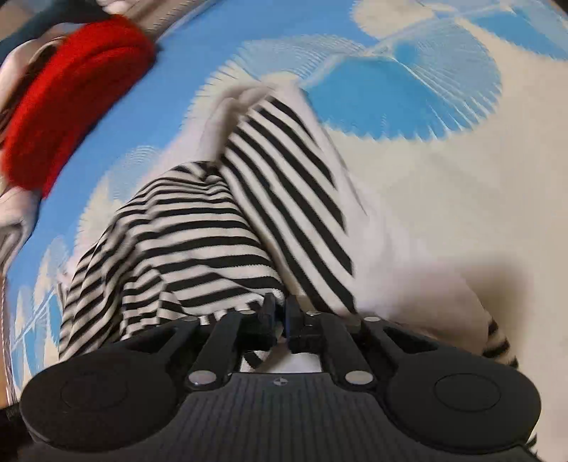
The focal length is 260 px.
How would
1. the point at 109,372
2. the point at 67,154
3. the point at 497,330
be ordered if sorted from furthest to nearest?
the point at 67,154, the point at 497,330, the point at 109,372

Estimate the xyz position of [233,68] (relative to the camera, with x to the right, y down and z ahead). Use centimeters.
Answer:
(-7.9, -27.3, 35.6)

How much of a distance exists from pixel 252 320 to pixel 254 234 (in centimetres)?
12.9

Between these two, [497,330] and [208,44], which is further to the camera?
[208,44]

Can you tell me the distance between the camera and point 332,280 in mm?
187

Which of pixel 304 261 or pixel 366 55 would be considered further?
pixel 366 55

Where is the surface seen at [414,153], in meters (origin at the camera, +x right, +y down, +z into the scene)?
(0.115, -0.075, 0.202)

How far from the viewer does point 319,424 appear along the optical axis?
0.139 ft

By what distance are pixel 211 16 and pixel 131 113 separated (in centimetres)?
37.1

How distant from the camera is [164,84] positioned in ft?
1.471

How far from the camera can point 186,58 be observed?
45.6 centimetres

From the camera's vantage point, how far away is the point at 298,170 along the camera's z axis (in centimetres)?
22.4

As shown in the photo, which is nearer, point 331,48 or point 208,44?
point 331,48

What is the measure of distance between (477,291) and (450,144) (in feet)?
0.419

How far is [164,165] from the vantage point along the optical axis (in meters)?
0.333

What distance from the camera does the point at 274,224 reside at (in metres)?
0.218

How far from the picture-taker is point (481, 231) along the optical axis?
0.528ft

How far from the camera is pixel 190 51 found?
46.5 cm

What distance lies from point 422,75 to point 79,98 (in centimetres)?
73.7

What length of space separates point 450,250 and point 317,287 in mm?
105

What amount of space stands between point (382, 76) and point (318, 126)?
103 millimetres

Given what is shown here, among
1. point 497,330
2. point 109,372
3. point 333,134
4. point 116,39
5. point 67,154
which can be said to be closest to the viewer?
point 109,372

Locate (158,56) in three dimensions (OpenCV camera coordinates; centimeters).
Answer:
(-34.7, -51.2, 55.4)
